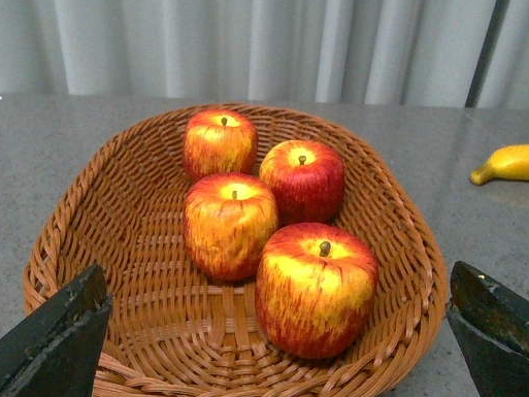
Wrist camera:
the apple located at (318, 273)_width	6cm
farthest of the wicker basket located at (187, 357) and the apple located at (318, 273)	the wicker basket
